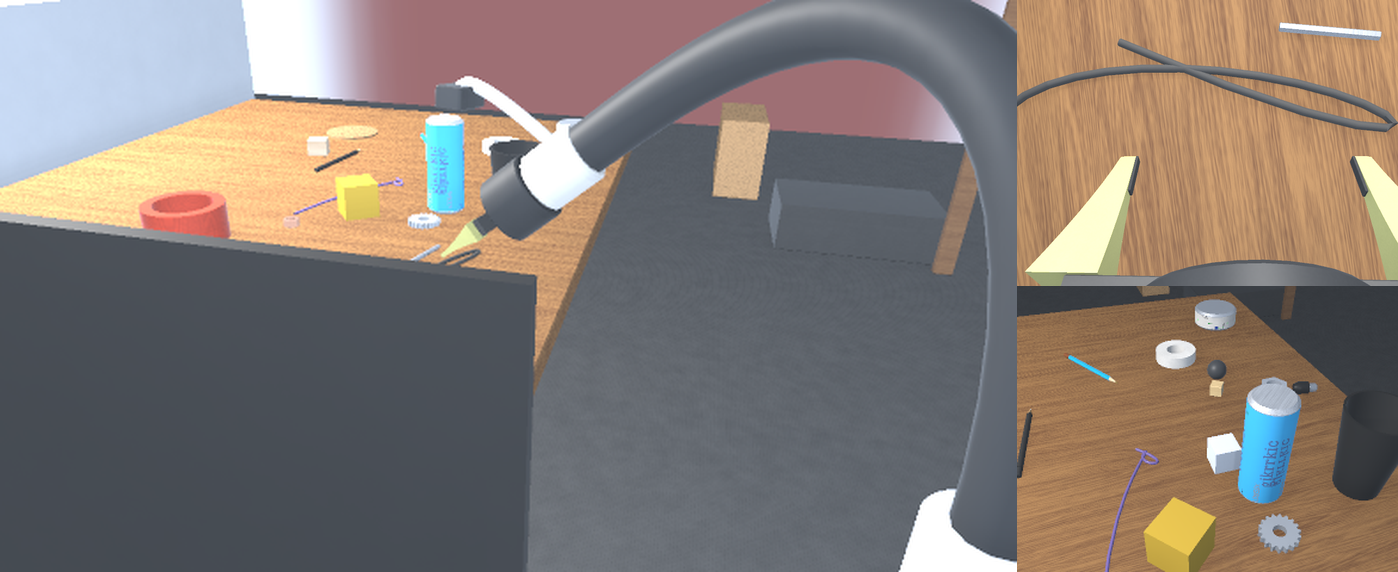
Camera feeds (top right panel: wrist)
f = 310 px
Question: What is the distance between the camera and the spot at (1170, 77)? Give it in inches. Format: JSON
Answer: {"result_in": 8.1}

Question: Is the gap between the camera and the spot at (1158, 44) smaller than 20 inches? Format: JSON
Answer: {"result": true}

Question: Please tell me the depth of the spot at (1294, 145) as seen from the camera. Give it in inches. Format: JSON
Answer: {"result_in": 7.7}

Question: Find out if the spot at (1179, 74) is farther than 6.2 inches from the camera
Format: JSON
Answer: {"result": true}

